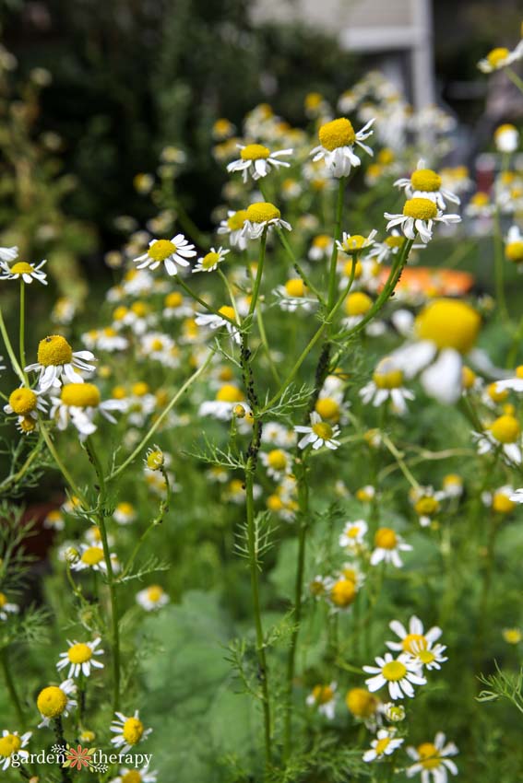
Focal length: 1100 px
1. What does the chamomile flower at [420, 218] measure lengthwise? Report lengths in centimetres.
2.2 centimetres
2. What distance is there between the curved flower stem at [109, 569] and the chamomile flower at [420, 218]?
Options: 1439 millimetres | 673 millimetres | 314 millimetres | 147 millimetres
147 millimetres
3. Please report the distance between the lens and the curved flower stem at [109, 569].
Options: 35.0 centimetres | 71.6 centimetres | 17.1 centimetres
35.0 centimetres
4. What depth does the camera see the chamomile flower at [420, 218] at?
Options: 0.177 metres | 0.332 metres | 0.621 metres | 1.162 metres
0.332 metres
